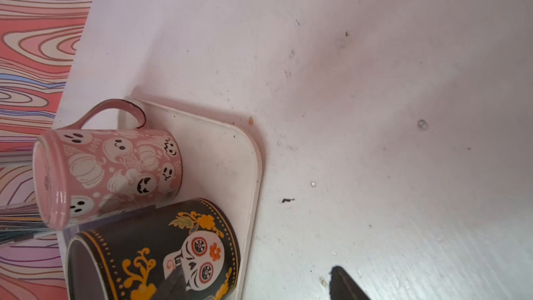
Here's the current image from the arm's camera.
<question>Which way should the pink mug be pushed to move it toward the nearest side edge of the photo, left or right?</question>
<answer>left</answer>
<question>With a left-right mirroring error, which side of the gripper would the pink mug show up on in the camera image, right or left?</question>
<answer>right</answer>
